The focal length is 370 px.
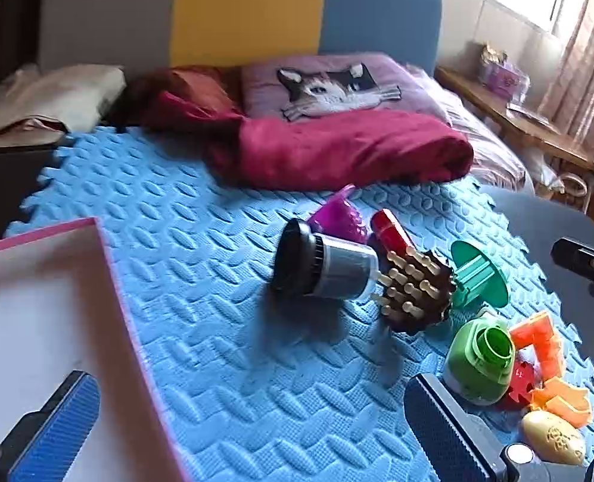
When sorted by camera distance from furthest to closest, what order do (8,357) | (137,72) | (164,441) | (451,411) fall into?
(137,72) > (8,357) > (164,441) > (451,411)

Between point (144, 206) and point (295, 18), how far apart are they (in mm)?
758

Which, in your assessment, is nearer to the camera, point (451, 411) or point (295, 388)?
point (451, 411)

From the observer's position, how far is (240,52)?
0.838m

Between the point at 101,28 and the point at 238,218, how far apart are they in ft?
2.601

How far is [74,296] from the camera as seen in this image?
0.219m

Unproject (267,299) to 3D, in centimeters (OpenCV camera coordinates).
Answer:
(-2.1, 4.2, 26.0)

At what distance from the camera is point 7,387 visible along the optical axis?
15.7 cm

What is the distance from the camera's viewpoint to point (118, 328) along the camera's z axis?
20.7cm

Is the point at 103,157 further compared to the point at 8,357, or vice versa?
the point at 103,157

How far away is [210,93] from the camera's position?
0.597m

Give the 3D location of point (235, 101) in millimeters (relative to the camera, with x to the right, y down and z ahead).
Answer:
(-132, -317, 776)

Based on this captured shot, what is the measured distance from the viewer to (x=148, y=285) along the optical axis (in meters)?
0.246

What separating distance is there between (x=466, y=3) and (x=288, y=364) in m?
1.513

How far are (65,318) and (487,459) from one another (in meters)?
0.243

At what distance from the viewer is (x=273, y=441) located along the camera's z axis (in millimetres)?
184

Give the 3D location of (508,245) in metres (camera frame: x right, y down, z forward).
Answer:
(0.263, 0.001, 0.398)

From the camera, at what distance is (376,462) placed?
184mm

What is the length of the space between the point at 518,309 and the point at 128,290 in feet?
1.156

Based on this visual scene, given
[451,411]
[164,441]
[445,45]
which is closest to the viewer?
[451,411]

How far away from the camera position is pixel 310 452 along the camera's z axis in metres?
0.183

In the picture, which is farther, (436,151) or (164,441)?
(436,151)
